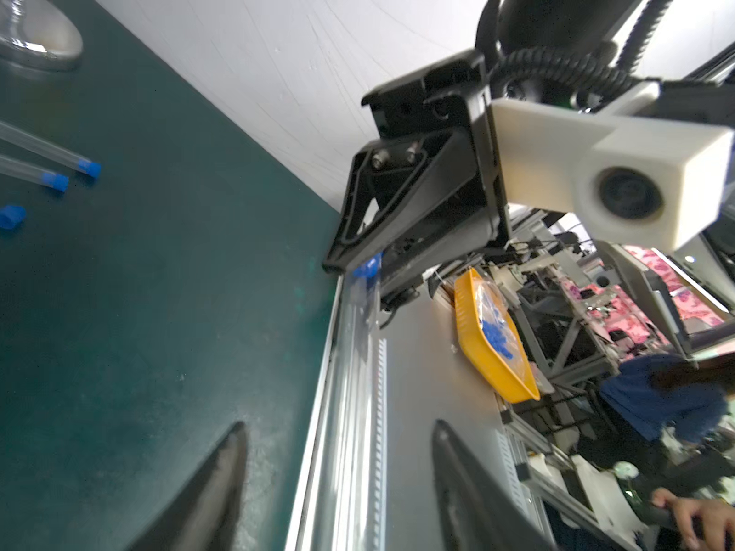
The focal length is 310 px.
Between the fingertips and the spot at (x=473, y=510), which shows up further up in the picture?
the fingertips

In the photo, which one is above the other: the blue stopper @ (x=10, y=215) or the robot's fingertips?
the blue stopper @ (x=10, y=215)

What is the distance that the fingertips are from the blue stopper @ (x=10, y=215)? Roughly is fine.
14 inches

